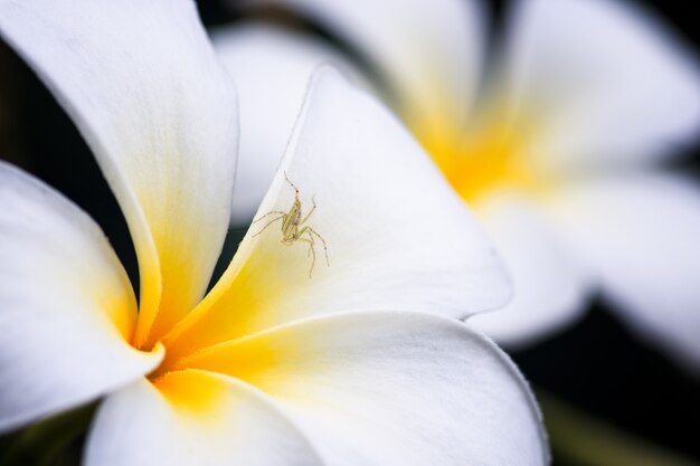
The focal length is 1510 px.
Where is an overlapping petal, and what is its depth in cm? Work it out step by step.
Pixel: (352, 230)
Edge pixels: (168, 338), (450, 190)
Apparent span = sqrt((450 - 168)**2 + (338 - 190)**2) = 318 px
True span ~ 3.7 cm
Distance from the camera = focal length * true span / apparent span = 1510 * 3.7 / 318 = 17.6 cm
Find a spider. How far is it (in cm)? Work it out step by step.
Pixel: (296, 226)
Edge pixels: (284, 172), (329, 266)
Apparent span = sqrt((329 - 284)**2 + (266 - 172)**2) = 104 px
True span ~ 1.2 cm
Distance from the camera = focal length * true span / apparent span = 1510 * 1.2 / 104 = 17.4 cm
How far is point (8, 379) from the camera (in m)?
0.141
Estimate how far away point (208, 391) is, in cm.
16.1
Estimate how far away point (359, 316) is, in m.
0.167
